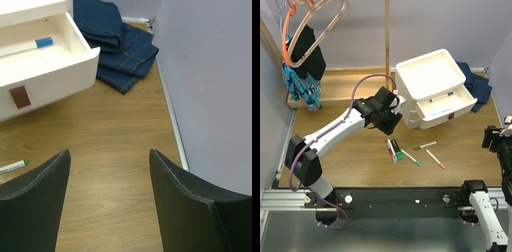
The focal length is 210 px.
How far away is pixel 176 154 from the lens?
1.690 ft

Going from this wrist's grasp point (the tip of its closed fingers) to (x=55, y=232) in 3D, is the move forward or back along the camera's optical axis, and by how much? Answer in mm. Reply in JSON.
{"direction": "back", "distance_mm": 39}

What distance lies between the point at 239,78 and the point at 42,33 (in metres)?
0.39

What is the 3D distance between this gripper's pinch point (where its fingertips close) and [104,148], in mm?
337

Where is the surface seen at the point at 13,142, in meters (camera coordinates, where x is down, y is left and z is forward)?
(0.036, 0.250, 0.444)

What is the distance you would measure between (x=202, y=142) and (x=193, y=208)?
1.583 ft

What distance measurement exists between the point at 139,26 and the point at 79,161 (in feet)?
1.76

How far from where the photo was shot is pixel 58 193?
0.376 ft

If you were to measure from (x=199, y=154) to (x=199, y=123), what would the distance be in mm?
78

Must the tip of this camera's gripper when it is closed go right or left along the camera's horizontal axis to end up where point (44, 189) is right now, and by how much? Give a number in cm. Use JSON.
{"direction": "left", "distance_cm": 2.6}

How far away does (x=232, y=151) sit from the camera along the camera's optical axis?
0.42 m

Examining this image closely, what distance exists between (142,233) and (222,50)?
0.42 m

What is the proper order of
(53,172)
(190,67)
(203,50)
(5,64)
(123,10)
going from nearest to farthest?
(53,172)
(5,64)
(203,50)
(190,67)
(123,10)

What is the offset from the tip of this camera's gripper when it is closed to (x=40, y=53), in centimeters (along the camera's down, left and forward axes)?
(-15.2, 14.4, 21.8)

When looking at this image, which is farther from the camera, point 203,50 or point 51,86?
point 203,50

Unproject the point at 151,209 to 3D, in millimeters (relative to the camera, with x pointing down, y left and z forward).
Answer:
(178, -54, 441)

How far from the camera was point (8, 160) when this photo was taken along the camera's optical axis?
42.4 centimetres

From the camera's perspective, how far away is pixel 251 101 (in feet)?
1.25

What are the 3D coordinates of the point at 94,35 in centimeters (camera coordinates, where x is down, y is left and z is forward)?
(-25.1, 8.7, 56.8)

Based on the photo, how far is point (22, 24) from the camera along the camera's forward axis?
1.178ft

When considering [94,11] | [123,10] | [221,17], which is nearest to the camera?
[221,17]

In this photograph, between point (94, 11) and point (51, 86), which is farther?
point (94, 11)

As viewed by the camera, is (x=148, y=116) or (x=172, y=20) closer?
(x=148, y=116)

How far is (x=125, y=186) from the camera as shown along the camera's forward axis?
0.45 metres

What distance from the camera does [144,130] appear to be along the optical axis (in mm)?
528

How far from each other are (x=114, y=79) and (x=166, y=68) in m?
0.21

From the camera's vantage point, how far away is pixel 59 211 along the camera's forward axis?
4.61 inches
